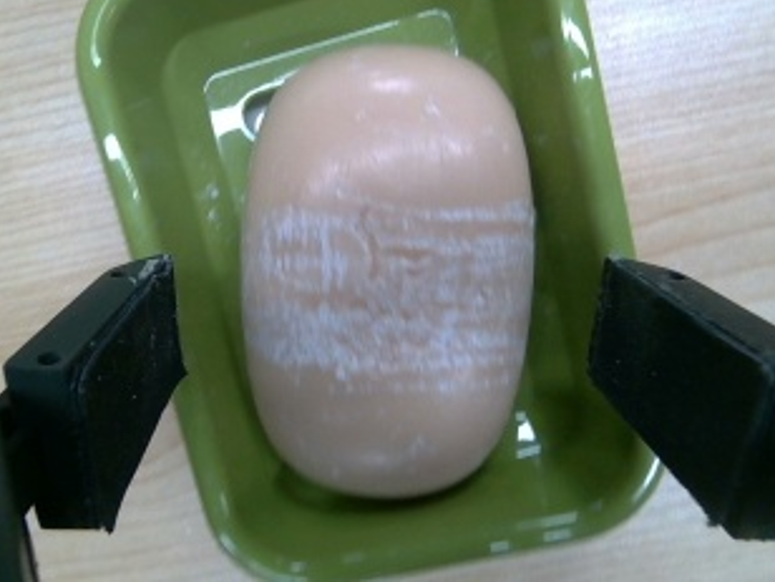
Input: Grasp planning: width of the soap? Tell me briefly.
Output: Around 4.8 cm across.
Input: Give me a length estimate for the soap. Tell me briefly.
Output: Estimated 8.4 cm.
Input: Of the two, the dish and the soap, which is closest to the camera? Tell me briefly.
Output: Closer: the soap
